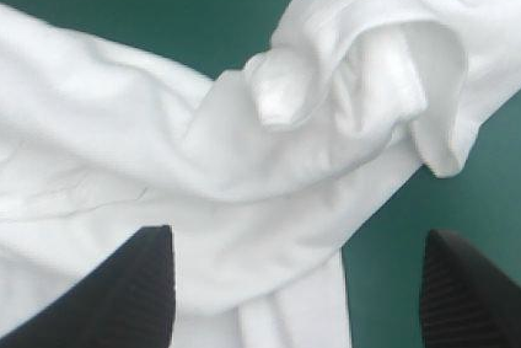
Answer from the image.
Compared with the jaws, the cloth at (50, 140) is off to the left.
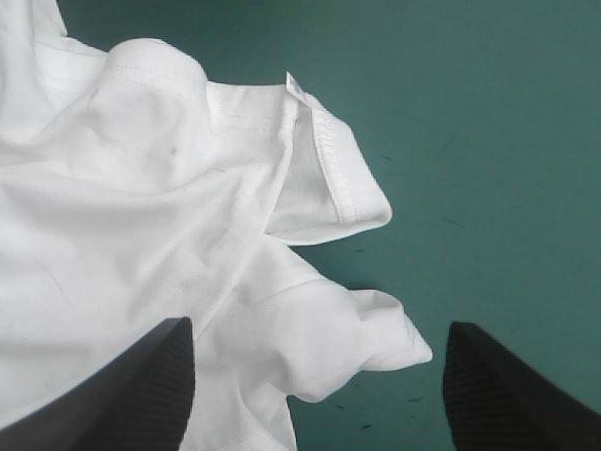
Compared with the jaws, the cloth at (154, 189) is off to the left.
